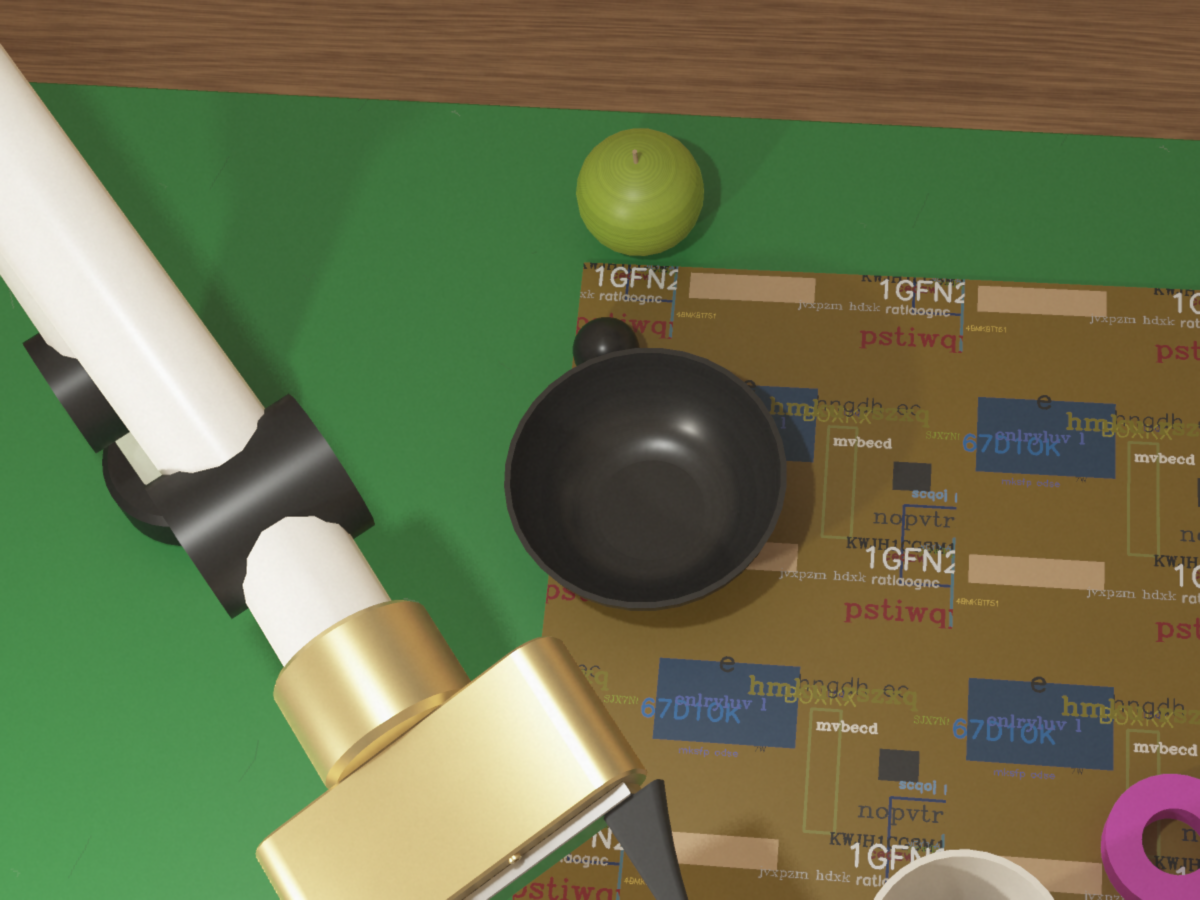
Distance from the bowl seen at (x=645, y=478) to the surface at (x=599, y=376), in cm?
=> approx. 5.9 cm
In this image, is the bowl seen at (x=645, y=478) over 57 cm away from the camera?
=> yes
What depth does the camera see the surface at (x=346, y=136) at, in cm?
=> approx. 128.5 cm
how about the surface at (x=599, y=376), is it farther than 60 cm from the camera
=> yes
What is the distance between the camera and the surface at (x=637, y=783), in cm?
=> approx. 83.3 cm
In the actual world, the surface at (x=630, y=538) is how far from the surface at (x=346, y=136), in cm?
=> approx. 30.0 cm
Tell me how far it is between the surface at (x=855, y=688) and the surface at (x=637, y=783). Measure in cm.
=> approx. 31.4 cm
